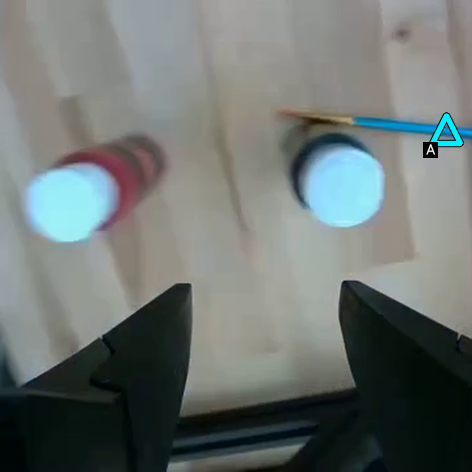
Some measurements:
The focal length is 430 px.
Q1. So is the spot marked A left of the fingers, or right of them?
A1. right

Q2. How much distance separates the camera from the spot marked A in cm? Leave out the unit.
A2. 22.6

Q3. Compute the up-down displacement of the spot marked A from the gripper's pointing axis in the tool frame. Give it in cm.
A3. up: 2.8

